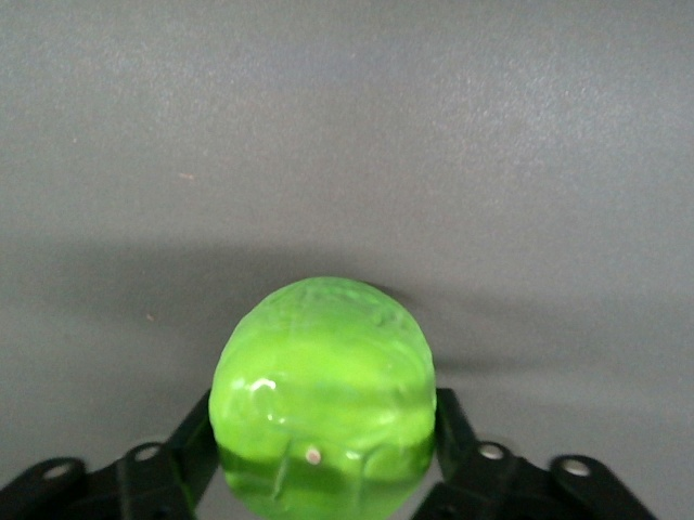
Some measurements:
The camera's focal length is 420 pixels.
The camera depth at the glossy green apple near (323,395) is 11.0 cm.
The camera sees pixel (468,156) at a depth of 16.6 cm.
Pixel (114,160) appears at a camera distance of 17.2 cm.
The depth of pixel (272,96) is 16.6 cm.
The straight-line distance between the glossy green apple near (323,395) and pixel (114,160) is 13.3 cm.
The estimated depth of pixel (599,354) from the camera is 17.4 cm.
